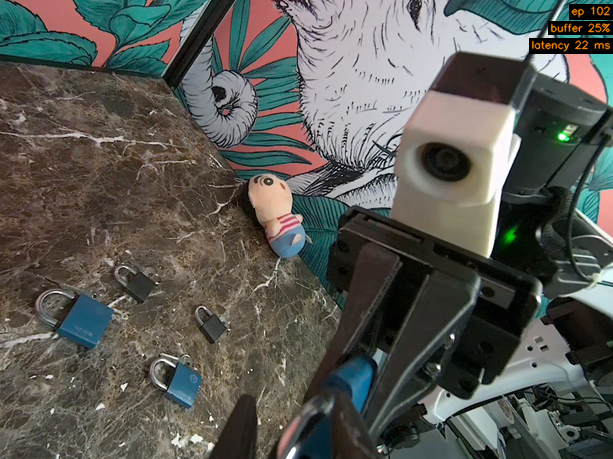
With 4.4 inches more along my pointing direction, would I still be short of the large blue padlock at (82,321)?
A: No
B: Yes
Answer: B
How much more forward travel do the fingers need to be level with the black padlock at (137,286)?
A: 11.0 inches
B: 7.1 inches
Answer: A
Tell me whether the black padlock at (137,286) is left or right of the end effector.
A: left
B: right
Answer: A
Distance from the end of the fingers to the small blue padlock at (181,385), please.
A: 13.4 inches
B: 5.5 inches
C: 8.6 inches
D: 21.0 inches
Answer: A
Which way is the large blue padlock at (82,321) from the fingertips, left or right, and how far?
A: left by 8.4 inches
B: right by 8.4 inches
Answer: A
